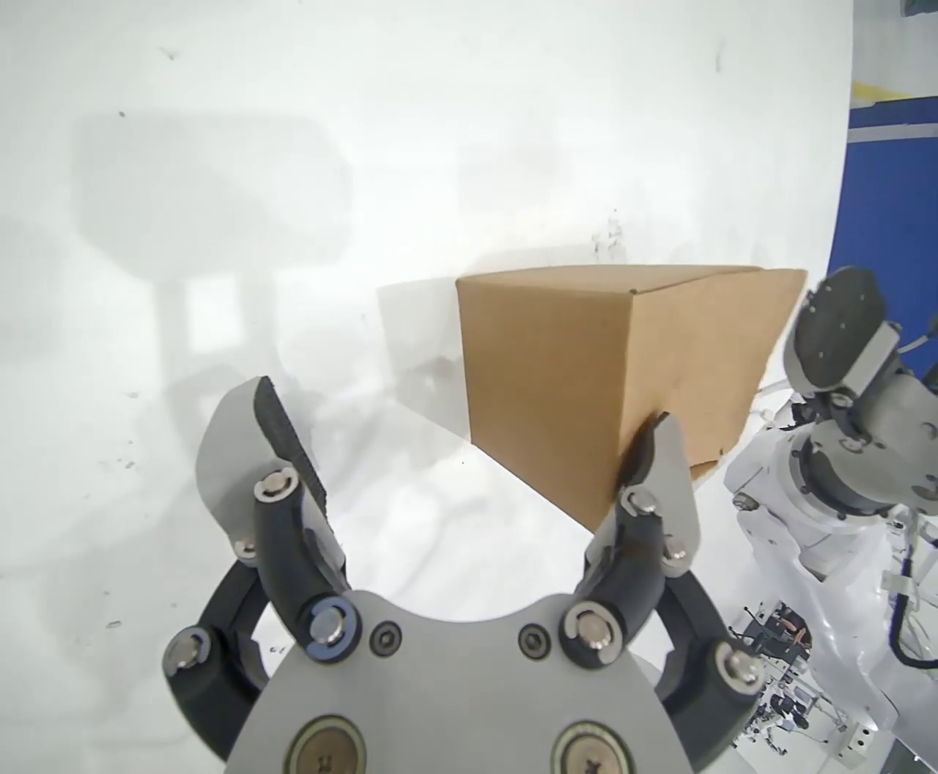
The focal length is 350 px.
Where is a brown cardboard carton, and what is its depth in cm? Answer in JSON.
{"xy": [571, 353], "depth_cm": 10.2}
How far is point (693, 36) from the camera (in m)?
0.170
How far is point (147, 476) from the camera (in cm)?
10.7
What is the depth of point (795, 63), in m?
0.230
